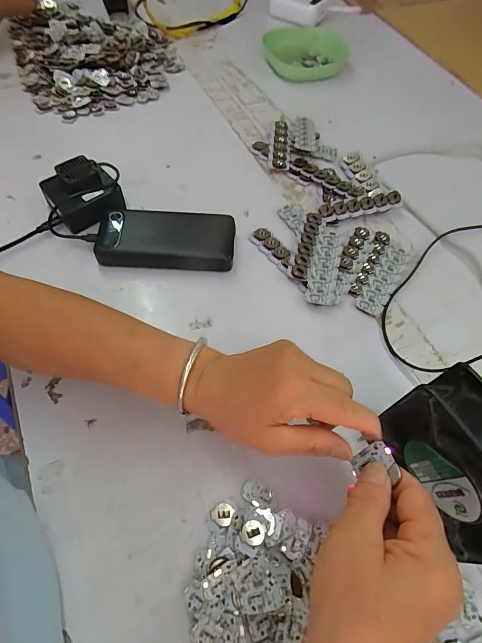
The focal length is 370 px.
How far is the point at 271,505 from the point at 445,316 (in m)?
0.281

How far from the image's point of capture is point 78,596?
26.3cm

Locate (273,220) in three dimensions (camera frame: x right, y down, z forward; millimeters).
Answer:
(41, -129, 479)

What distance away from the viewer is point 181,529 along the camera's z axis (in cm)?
28.9

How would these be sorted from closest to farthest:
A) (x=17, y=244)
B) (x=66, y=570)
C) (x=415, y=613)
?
1. (x=415, y=613)
2. (x=66, y=570)
3. (x=17, y=244)

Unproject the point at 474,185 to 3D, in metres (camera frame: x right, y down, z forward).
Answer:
(0.330, -0.192, 0.539)

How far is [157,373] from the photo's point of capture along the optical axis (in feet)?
0.884

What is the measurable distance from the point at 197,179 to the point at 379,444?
0.413m

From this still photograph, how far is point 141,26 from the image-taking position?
70.3cm

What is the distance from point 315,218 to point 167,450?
0.329 meters

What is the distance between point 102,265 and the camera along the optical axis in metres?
0.421

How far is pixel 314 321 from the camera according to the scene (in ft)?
1.319

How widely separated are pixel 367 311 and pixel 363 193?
7.01 inches

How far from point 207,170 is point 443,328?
364 mm

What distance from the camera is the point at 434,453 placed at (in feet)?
0.856

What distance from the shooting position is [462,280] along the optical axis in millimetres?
438

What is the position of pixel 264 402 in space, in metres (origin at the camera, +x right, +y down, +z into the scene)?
(0.014, 0.051, 0.230)

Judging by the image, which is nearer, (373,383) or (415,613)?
(415,613)

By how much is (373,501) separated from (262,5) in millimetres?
975

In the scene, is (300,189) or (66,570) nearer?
(66,570)

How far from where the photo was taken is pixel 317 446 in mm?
245

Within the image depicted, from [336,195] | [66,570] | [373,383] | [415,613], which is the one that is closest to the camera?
[415,613]

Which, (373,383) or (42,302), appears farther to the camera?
(373,383)
